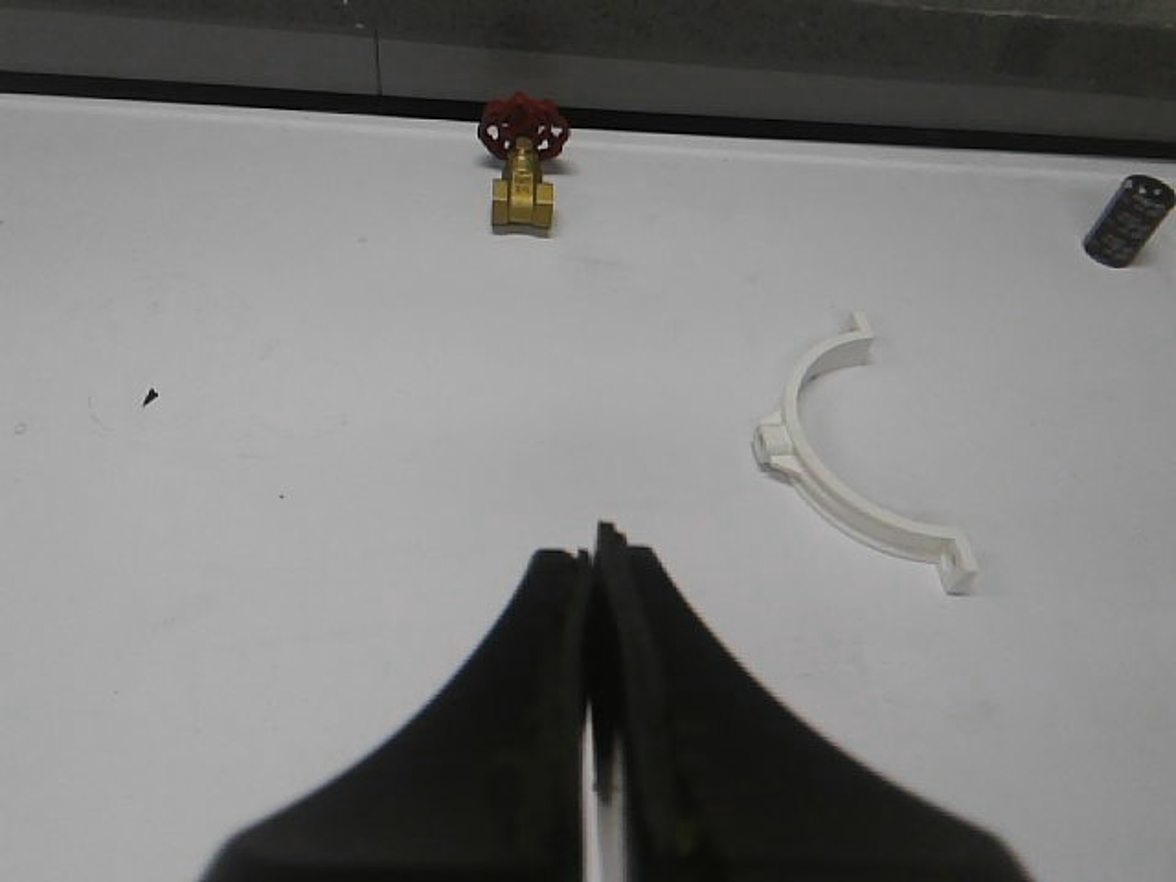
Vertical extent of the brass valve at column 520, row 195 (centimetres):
2.6
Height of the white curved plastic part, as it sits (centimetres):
2.0
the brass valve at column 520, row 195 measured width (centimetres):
3.0
